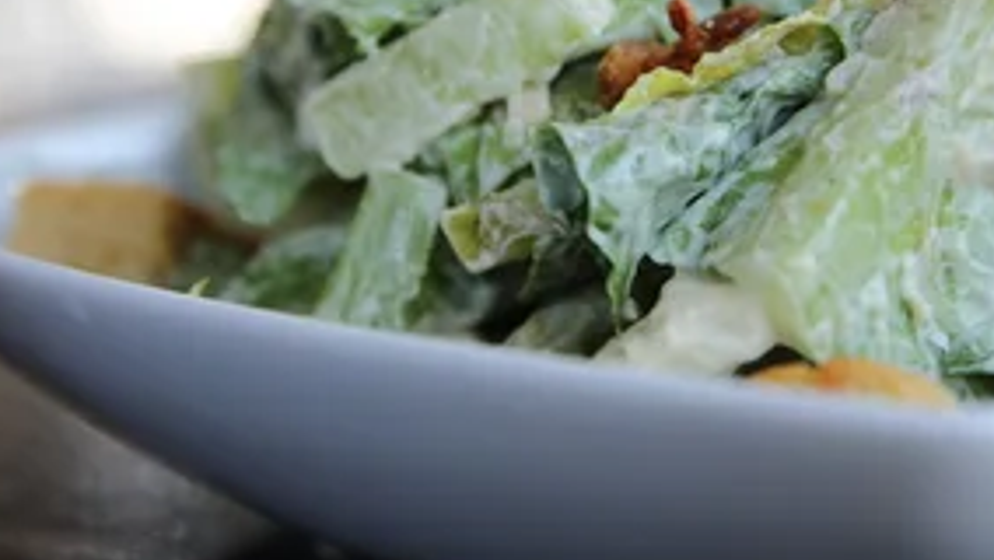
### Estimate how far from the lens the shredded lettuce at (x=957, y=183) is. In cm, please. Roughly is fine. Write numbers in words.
forty-three centimetres

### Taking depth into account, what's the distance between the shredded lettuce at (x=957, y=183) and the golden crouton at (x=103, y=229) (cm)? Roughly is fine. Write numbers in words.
fourteen centimetres

